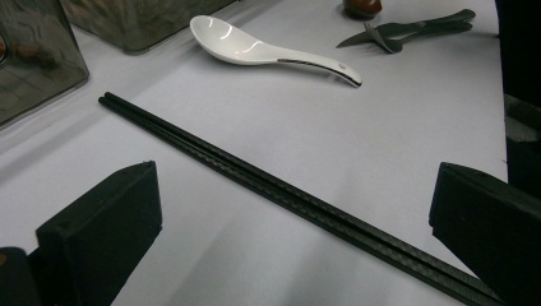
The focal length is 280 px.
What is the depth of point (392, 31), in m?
0.282
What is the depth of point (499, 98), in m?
0.240
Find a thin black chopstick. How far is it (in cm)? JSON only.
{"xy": [453, 282], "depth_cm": 12.9}
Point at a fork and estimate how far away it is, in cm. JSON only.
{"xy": [391, 45], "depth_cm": 26.4}
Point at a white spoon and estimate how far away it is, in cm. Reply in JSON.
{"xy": [237, 47], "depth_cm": 20.8}
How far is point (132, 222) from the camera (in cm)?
7.2
